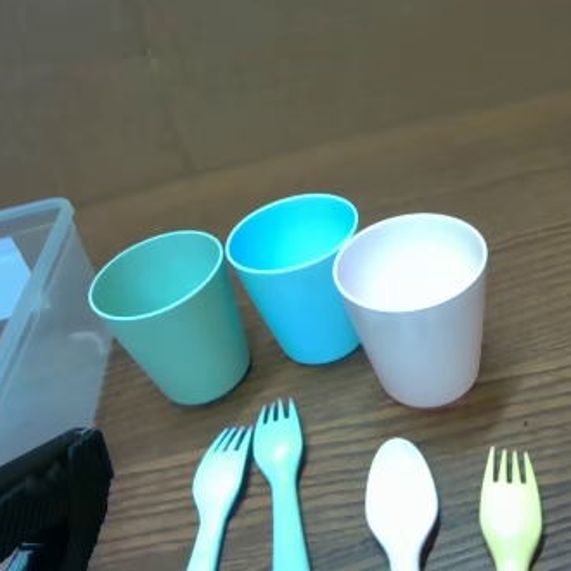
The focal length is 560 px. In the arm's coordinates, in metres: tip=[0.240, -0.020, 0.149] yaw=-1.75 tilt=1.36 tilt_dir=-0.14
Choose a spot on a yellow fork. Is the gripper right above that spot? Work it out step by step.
Yellow fork: pixel (507, 494)
Going straight down, the gripper lands: below the image
Error right in the image ~ 0.033 m
Error up in the image ~ 0.079 m
Image right, in the arm's axes = (cos(yaw), sin(yaw)) = (cos(-1.75), sin(-1.75)) = (-0.178, -0.984)
Image up, in the arm's axes = (-sin(yaw), cos(yaw)) = (0.984, -0.178)
Move = error right * image right + error up * image up = 0.033 * (-0.178, -0.984) + 0.079 * (0.984, -0.178) = (0.072, -0.047) m
Goal = tip + move = (0.240, -0.020) + (0.072, -0.047) = (0.312, -0.067) m
Distance to move = sqrt(0.072**2 + (-0.047)**2) = 0.086 m
Lined up (within 0.02 m)? 0.086 >= 0.02, so no
